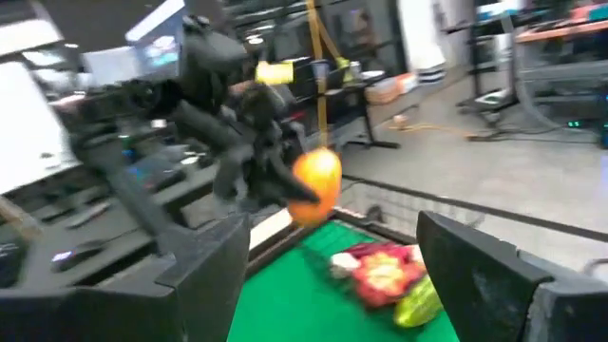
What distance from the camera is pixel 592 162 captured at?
222.9cm

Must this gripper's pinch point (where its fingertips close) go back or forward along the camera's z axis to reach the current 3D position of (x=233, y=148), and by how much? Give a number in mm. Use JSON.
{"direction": "forward", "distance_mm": 240}

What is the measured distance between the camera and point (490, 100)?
3607 mm

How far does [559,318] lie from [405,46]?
227.76 inches

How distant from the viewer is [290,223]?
2.758 feet

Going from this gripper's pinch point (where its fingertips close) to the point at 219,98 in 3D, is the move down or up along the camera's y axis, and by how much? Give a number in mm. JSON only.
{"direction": "up", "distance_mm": 99}

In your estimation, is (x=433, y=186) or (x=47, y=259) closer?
(x=47, y=259)

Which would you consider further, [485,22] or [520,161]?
[485,22]

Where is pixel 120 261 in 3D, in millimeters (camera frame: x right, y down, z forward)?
(-533, 254, 861)

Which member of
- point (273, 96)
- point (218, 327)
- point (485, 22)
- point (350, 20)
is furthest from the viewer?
point (350, 20)

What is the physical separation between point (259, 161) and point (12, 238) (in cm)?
335.8

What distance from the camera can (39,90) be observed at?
8.327ft

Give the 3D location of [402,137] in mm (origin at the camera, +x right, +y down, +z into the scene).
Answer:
(1144, -424, 3799)

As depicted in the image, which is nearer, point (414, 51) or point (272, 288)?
point (272, 288)

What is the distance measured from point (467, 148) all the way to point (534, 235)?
1.439m

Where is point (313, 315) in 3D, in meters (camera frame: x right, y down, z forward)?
(0.008, 0.259, 0.552)

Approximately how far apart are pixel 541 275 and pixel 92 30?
12.693 ft

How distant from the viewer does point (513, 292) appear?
64 millimetres

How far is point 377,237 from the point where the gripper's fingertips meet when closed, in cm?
61.8

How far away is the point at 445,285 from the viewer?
0.089 meters

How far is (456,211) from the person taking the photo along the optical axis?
2.180 meters

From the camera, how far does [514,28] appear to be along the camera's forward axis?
10.047 ft

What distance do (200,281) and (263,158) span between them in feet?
1.013

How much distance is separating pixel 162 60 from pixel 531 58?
10.797 ft

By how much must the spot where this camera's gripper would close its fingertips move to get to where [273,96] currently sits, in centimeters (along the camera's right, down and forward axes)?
(-5.2, -10.5, 24.4)

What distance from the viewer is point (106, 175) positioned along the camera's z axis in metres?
0.542

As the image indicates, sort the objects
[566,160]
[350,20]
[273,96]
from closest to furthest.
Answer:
[273,96] < [566,160] < [350,20]
